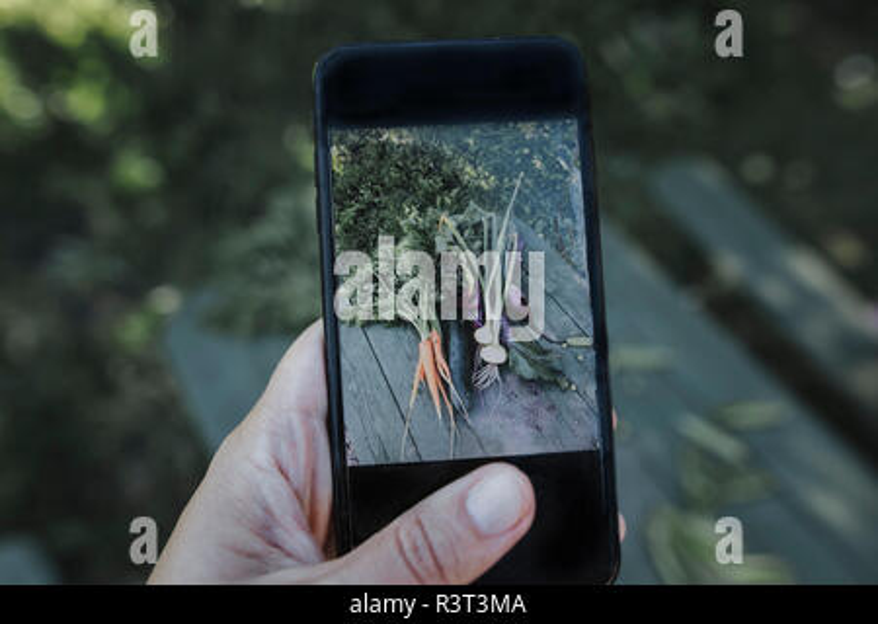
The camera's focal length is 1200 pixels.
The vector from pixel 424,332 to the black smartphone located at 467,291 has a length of 1.5 cm.
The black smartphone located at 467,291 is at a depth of 30.1 cm.
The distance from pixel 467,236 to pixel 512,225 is 1.2 cm.
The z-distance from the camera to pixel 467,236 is 30.2 cm.
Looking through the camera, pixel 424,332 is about 30.2 cm away.
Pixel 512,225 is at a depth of 30.3 cm.
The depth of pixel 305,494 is 32.4 cm.
